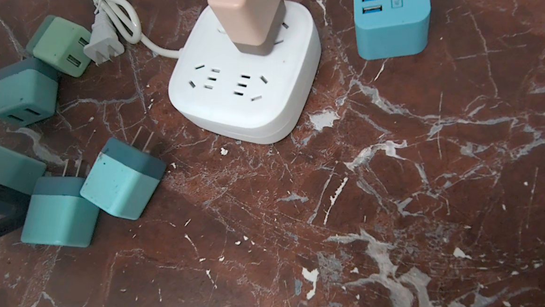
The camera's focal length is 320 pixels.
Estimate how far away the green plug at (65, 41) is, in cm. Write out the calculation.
Real span ≈ 4.2 cm
Edges: (52, 66), (76, 23)
Span in pixels = √((76 - 52)² + (66 - 23)²) = 49 px
Distance = focal length · real span / span in pixels = 320 · 4.2 / 49 = 27.4 cm
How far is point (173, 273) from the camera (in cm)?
22.0
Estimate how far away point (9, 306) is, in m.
0.243
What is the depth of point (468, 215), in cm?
18.9
